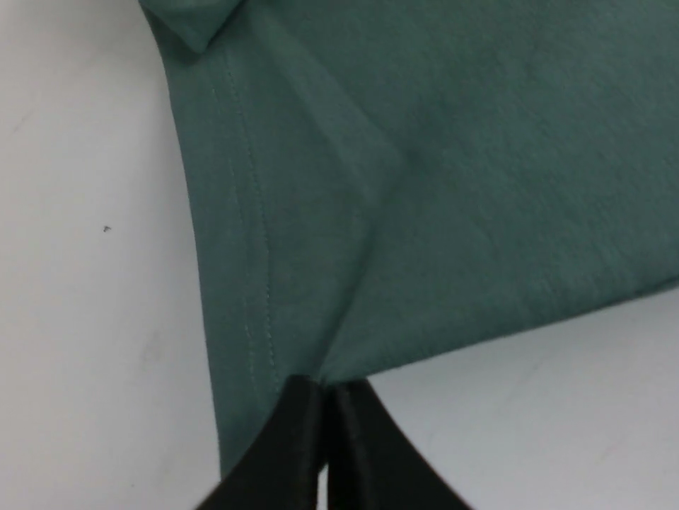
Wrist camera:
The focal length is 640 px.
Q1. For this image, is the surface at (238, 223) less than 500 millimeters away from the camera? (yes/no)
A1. yes

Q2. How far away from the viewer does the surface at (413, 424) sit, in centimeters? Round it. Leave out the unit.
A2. 21

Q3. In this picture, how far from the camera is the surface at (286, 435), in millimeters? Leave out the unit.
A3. 91

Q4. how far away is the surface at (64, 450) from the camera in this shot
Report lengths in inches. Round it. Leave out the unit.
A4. 11

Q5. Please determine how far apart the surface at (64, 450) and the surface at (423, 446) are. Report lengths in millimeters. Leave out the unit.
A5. 165

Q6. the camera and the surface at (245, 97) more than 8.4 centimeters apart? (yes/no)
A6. yes

